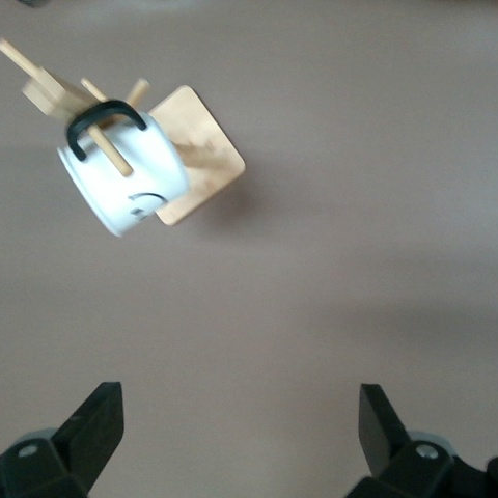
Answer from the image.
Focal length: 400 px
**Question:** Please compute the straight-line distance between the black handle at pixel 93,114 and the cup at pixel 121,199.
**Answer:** 7.3 cm

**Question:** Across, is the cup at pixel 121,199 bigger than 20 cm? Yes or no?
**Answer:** no

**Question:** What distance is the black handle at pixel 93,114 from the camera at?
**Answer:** 31.9 cm

